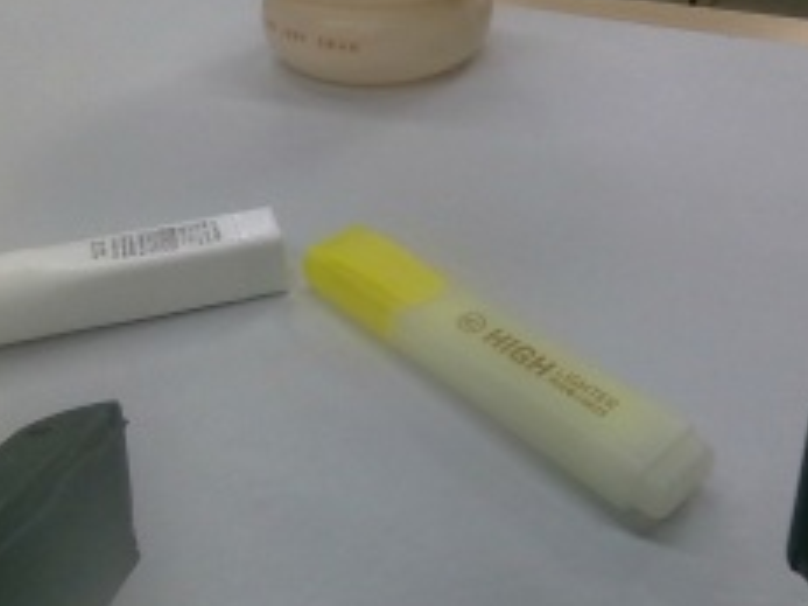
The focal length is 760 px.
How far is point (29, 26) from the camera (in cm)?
39.5
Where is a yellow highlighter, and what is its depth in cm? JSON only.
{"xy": [508, 366], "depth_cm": 17.7}
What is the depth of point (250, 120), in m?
0.305
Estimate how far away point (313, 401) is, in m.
0.189
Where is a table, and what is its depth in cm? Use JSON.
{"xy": [704, 124], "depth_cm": 29.0}
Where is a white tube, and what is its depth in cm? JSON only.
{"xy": [117, 278], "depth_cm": 20.1}
